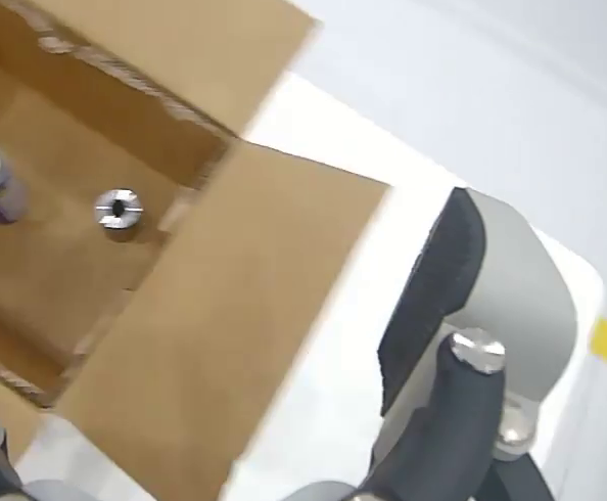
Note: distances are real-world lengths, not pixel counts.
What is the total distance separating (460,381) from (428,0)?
5.526 ft

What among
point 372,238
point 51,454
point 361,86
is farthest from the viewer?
point 361,86

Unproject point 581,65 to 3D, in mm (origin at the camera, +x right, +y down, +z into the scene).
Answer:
(877, -571, 1625)

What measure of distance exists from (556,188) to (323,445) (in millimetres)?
1230

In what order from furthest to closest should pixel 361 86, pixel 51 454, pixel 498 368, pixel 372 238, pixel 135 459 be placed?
pixel 361 86, pixel 372 238, pixel 51 454, pixel 135 459, pixel 498 368

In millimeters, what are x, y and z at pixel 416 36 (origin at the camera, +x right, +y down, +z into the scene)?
(340, -626, 1474)

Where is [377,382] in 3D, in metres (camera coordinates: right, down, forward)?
(0.068, 0.130, 0.529)

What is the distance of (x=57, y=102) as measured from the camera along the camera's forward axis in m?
0.484

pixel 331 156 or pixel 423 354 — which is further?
pixel 331 156

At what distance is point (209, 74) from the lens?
36.8 centimetres

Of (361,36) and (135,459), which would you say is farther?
(361,36)

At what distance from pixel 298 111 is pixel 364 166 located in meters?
0.098

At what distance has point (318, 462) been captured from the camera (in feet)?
1.628

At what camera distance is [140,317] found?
1.020 feet

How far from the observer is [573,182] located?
4.901 ft

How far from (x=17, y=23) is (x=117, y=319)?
0.277 meters

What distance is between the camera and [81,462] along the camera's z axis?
1.434 feet

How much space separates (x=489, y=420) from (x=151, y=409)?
242 mm

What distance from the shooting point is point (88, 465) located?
0.438 meters

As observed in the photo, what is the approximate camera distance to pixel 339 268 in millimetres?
314

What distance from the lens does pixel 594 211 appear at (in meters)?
1.488

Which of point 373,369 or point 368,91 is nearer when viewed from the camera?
point 373,369

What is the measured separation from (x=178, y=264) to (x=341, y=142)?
12.28 inches
